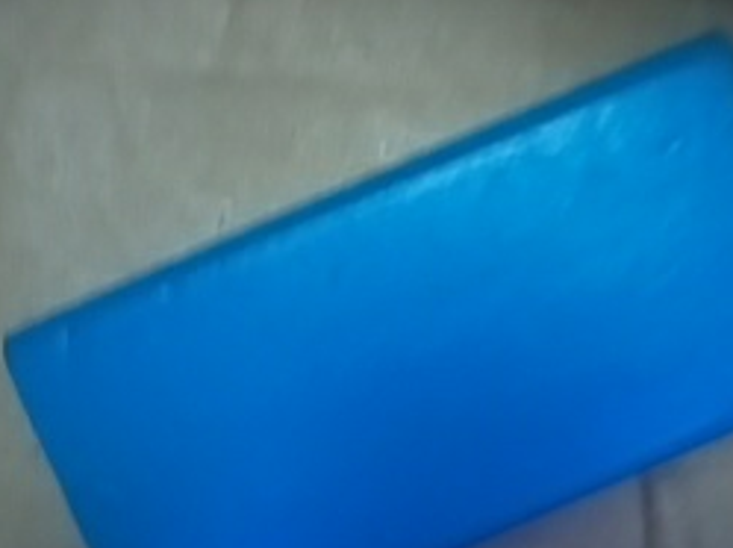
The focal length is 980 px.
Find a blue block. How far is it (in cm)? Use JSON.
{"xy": [516, 319], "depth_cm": 7.5}
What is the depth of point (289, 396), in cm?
7.4
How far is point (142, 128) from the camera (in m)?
0.089
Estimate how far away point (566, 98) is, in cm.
7.6
